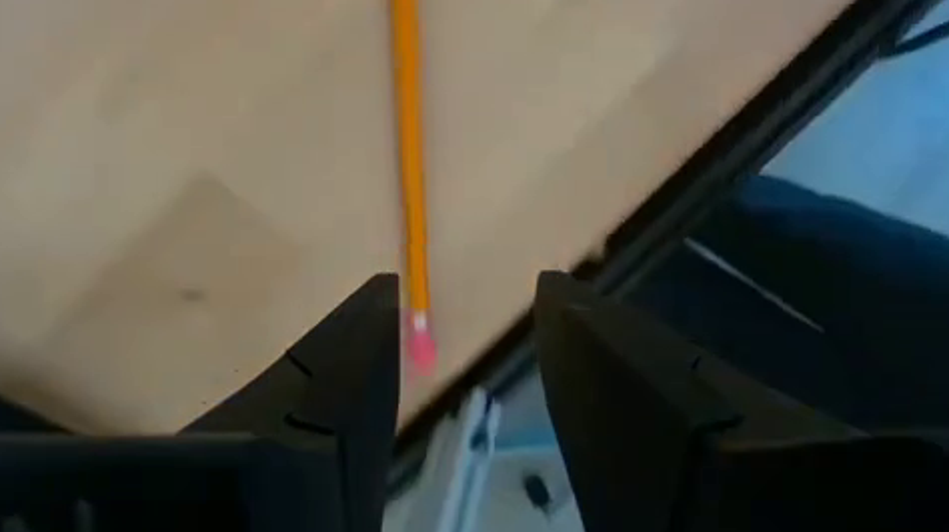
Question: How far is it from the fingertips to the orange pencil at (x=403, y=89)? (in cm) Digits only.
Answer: 12

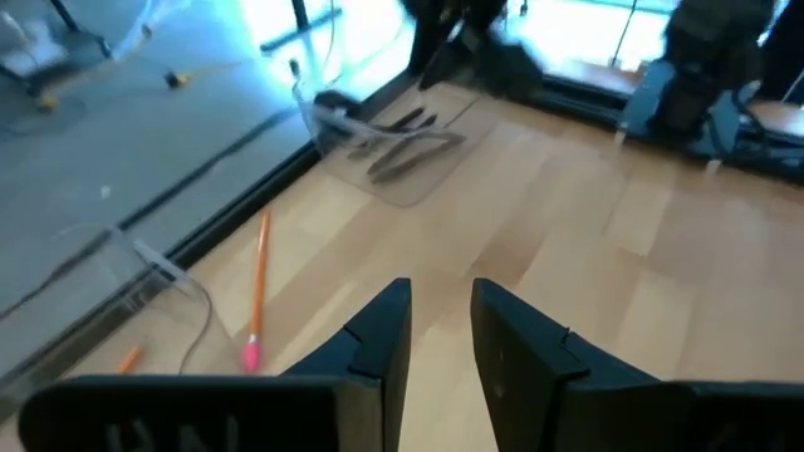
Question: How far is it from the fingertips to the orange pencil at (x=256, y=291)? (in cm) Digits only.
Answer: 32

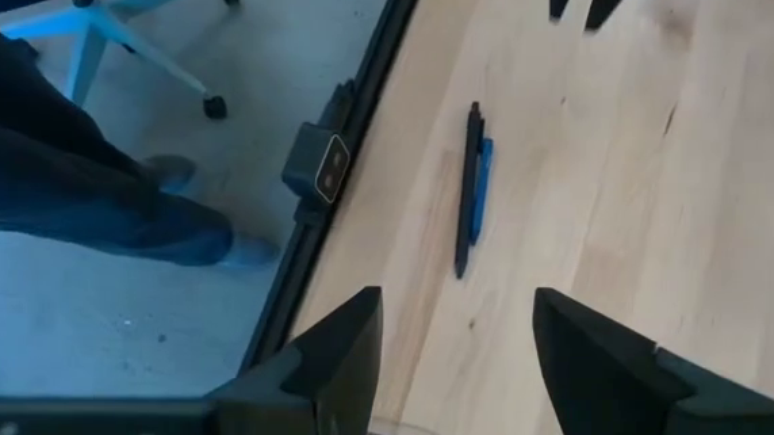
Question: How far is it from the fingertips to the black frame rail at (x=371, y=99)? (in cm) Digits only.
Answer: 30

